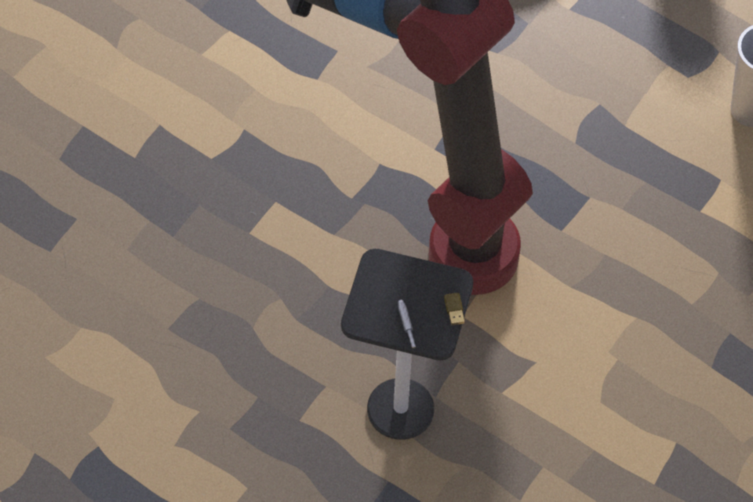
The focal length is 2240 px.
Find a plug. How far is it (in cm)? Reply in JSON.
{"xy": [454, 308], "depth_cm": 204.5}
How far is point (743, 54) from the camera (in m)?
2.38
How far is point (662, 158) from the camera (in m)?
2.41
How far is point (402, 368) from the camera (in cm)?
215.3
